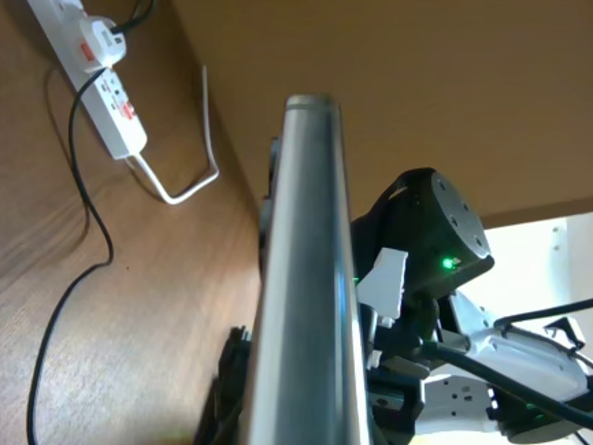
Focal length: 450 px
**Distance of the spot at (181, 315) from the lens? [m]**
about 0.601 m

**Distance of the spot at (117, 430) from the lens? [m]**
about 0.437 m

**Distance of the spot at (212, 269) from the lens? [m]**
about 0.729 m

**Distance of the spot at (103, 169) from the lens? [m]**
about 0.518 m

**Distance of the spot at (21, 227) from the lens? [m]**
about 0.387 m

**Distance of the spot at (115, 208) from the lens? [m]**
about 0.523 m

